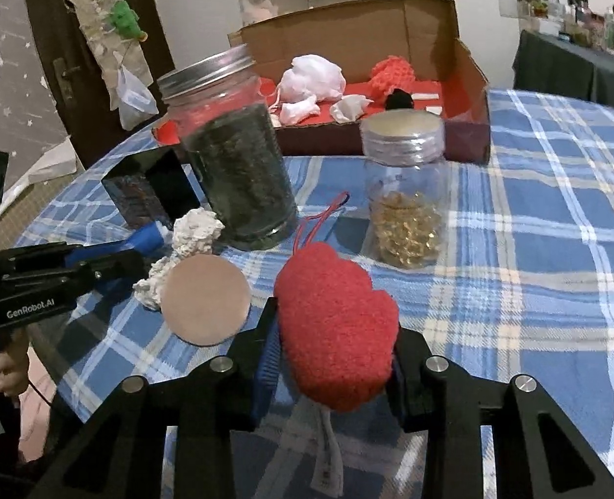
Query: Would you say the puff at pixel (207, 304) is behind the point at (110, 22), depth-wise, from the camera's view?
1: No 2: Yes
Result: 1
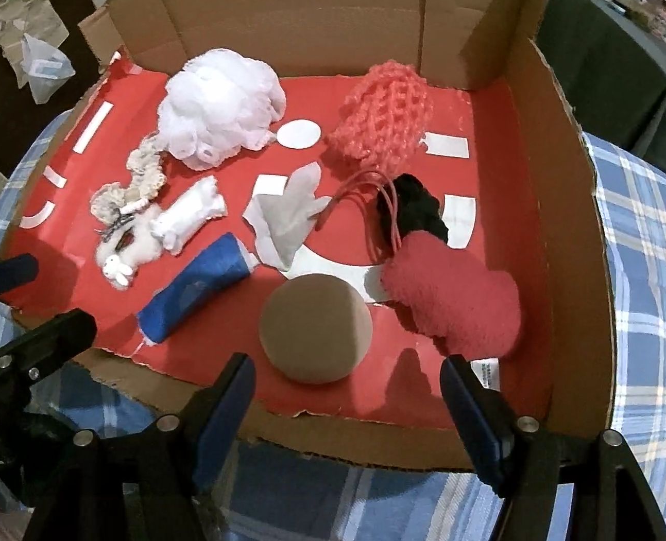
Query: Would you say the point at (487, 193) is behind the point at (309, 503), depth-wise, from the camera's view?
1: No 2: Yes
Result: 2
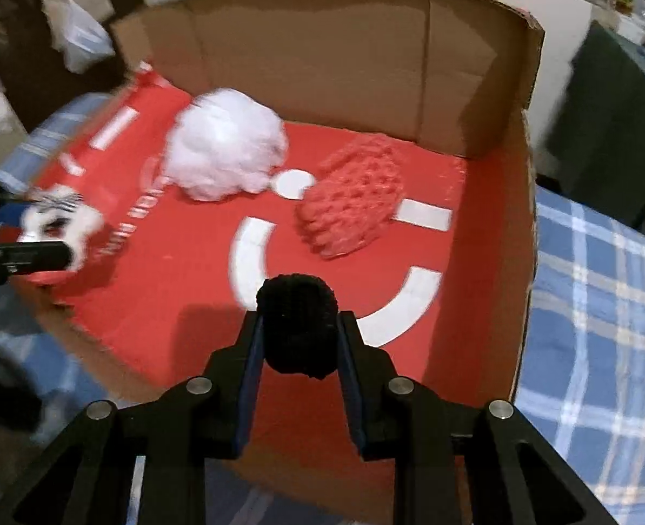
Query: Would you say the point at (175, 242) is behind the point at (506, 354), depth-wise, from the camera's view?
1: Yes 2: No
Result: 1
